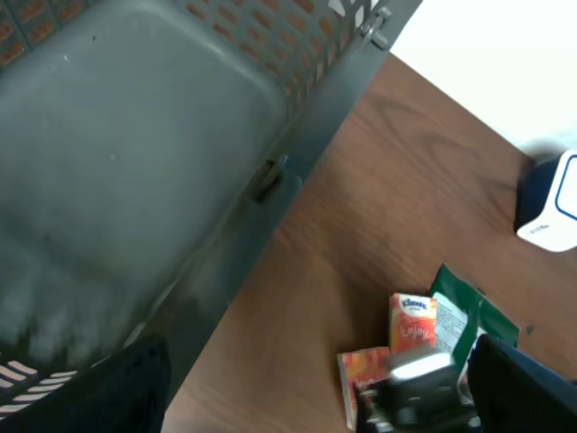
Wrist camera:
Distance, pixel (172, 18) to pixel (479, 322)?
A. 17.2 cm B. 29.7 cm C. 51.3 cm D. 88.6 cm
C.
For the log: distance between pixel (144, 230) and pixel (109, 176)?
A. 6.2 cm B. 2.8 cm C. 9.2 cm D. 4.2 cm
A.
Is distance camera to pixel (144, 230) smaller than 90 cm?
A. No B. Yes
B.
Give me the depth of pixel (212, 158).
A. 42.1 cm B. 27.5 cm
A.
How far from the camera would you say pixel (483, 373) is?
A. 8.6 cm B. 5.0 cm
A.
Could you tell me how far apart pixel (483, 373) and pixel (400, 214) really are?
A. 68.2 cm B. 42.4 cm
B.
